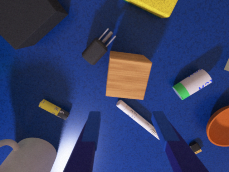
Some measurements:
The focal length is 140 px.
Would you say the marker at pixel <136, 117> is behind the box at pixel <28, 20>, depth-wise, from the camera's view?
yep
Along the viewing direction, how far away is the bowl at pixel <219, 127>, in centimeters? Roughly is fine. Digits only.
27
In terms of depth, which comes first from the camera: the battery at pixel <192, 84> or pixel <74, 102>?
battery at pixel <192, 84>
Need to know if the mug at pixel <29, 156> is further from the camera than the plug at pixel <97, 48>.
yep
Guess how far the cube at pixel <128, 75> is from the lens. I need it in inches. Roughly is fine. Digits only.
7
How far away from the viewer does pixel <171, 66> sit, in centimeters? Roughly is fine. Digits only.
22
